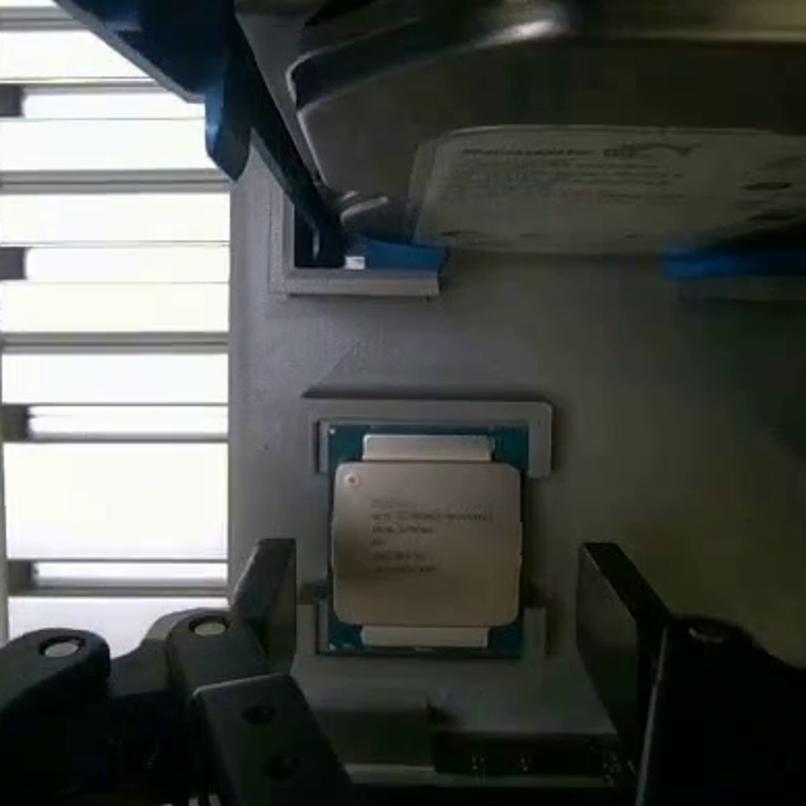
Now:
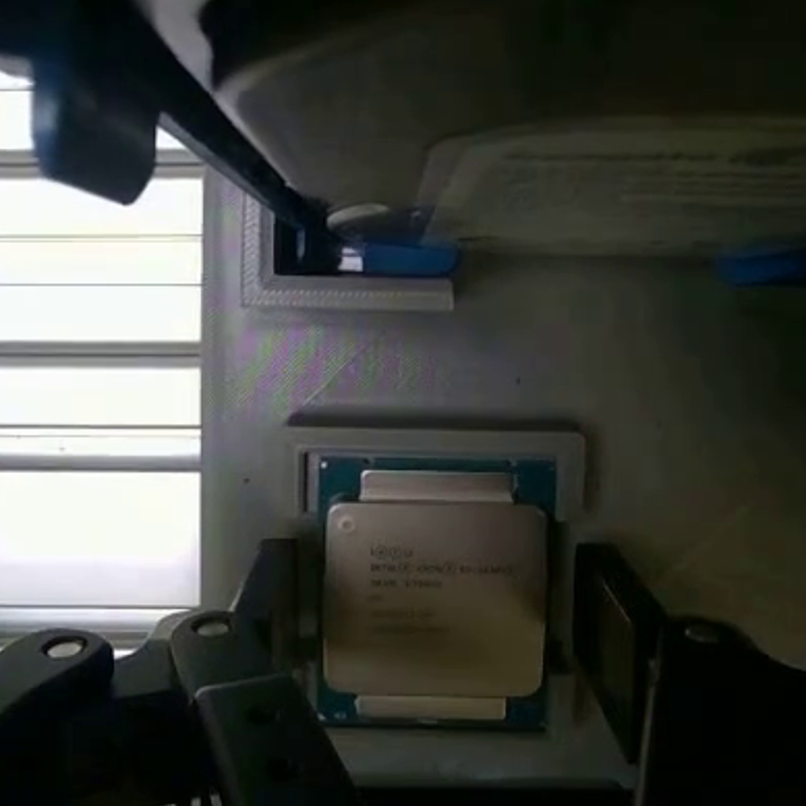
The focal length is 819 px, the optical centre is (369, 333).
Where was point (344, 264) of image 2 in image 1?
[349, 265]
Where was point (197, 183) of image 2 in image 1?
[226, 197]
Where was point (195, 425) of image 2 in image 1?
[224, 403]
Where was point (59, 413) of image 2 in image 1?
[106, 393]
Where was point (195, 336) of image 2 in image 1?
[224, 327]
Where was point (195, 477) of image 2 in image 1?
[223, 447]
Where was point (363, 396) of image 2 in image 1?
[366, 375]
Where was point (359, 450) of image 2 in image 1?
[362, 418]
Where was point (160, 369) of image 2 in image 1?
[194, 355]
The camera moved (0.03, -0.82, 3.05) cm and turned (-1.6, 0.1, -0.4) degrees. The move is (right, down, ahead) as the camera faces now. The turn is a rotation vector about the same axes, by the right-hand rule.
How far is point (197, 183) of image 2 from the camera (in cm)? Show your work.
Match in image 1: (226, 197)
Lens distortion: small
Without the rotation = (226, 197) rotated by (1.6, -0.1, 0.4) degrees = (225, 172)
Shift in x = 225 - 197 = 28 px
Pixels from centre = 225 - 369 = -144 px
Depth = (focal length × move right - pixels from centre × move ahead) / shift = (819 × 0.03 - (-144) × 3.05) / 28 = (24.57 - (-439.2)) / 28 = 463.77 / 28 = 16.6 cm
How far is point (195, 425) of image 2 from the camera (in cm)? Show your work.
Match in image 1: (224, 403)
Lens distortion: small
Without the rotation = (224, 403) rotated by (1.6, -0.1, 0.4) degrees = (222, 379)
Shift in y = 379 - 425 = -46 px
Pixels from centre = 379 - 333 = 46 px
Depth = (focal length × move down - pixels from centre × move ahead) / shift = (819 × (-0.82) - 46 × 3.05) / (-46) = (-671.58 - 140.3) / (-46) = -811.88 / (-46) = 17.6 cm
